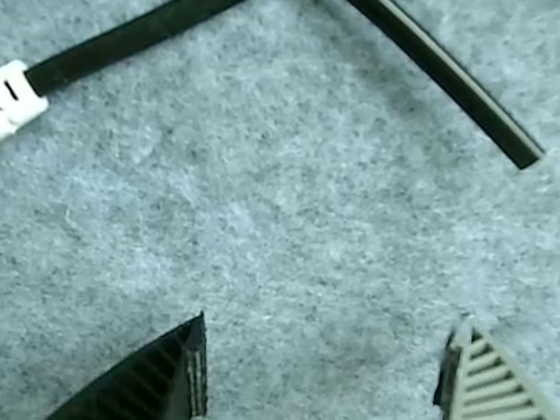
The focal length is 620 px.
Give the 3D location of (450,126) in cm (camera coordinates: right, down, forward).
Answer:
(3.1, -1.5, 11.7)

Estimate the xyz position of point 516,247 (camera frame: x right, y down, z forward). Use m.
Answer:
(0.048, 0.008, 0.130)

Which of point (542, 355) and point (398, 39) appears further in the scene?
point (542, 355)

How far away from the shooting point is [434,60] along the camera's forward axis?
10.0 centimetres

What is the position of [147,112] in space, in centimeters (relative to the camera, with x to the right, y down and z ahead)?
(-2.4, -1.8, 11.4)

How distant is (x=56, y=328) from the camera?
0.448ft

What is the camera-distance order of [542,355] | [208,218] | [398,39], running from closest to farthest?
[398,39] → [208,218] → [542,355]

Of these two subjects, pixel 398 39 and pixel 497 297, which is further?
pixel 497 297

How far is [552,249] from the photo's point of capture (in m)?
0.13

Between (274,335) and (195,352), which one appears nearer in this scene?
(195,352)

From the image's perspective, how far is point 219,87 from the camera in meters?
0.11

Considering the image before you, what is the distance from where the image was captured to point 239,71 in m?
0.11

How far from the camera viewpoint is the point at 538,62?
0.366ft

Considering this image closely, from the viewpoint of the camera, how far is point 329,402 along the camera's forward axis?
15.1 cm

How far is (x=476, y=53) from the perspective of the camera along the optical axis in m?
0.11

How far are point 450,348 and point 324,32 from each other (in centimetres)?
6.0

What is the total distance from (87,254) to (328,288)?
2.02 inches

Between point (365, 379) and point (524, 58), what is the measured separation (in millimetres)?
78

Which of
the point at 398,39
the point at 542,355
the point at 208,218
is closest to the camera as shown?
the point at 398,39

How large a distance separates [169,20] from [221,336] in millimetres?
69

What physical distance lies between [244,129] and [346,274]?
0.04m

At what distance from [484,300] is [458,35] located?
5.8 centimetres

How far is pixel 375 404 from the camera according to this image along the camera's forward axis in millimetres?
151
